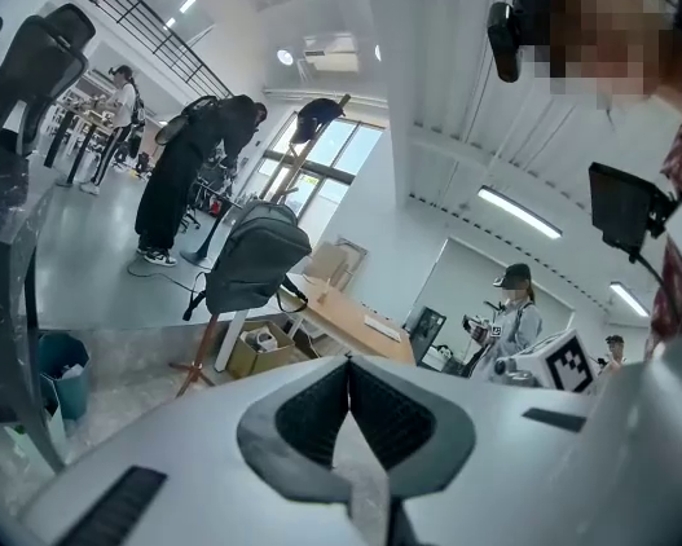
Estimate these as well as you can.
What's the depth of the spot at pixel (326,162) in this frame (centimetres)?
I'd estimate 482.5 centimetres.
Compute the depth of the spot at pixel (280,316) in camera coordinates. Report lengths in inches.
Depth: 74.2 inches.
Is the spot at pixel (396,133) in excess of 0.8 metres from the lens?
Yes.
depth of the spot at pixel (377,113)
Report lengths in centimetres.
Somewhere near 419.0 centimetres.
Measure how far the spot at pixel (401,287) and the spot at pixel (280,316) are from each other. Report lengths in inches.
They're about 101.5 inches apart.
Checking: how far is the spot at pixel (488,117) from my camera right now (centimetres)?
Roughly 127.1 centimetres.
